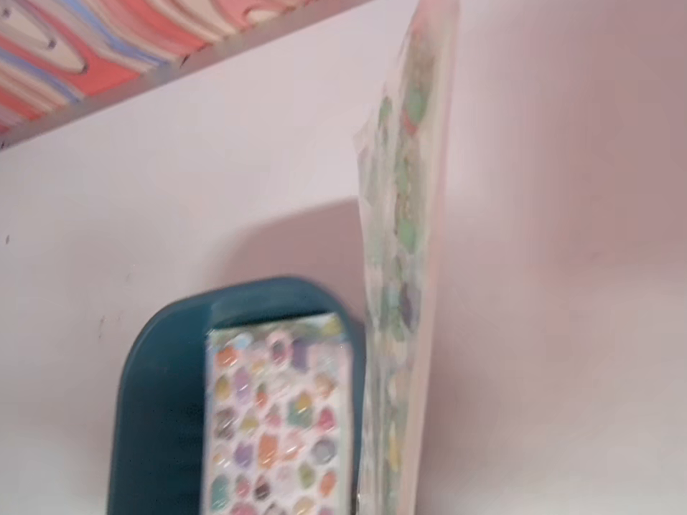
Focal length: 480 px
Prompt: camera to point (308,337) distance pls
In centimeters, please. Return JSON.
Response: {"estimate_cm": 26}

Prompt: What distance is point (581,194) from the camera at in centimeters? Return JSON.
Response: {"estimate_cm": 23}

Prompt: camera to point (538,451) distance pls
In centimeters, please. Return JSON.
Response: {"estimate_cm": 21}

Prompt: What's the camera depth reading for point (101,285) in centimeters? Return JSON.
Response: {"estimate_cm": 45}

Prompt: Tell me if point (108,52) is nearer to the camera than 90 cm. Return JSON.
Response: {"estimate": true}

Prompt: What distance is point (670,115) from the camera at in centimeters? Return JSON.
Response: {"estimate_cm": 22}

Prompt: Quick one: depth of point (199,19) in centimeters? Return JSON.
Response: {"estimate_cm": 44}

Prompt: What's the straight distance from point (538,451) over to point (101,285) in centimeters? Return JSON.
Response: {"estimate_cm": 39}

